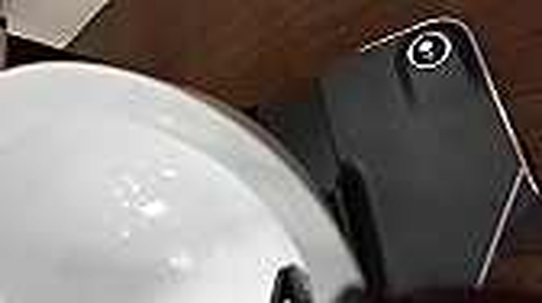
true distance the point at (485, 56) to the smooth white bowl @ (137, 201) (cm):
47.9
the point at (172, 156) camera range (cm):
13.6
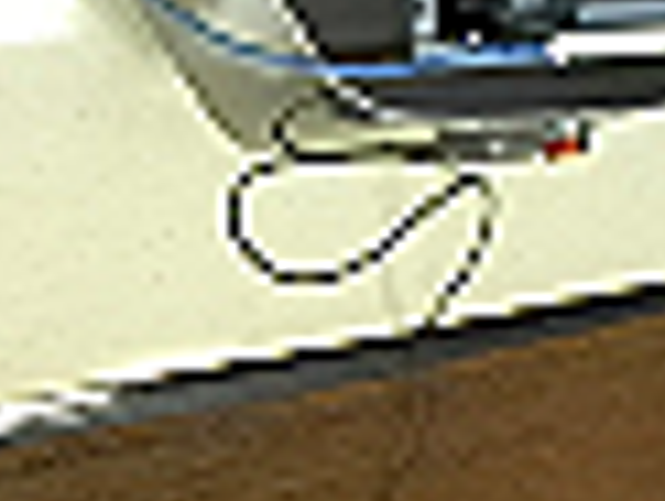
true distance the point at (452, 81) to the point at (190, 59) (cm):
16.5
the point at (452, 81) camera range (cm):
45.4
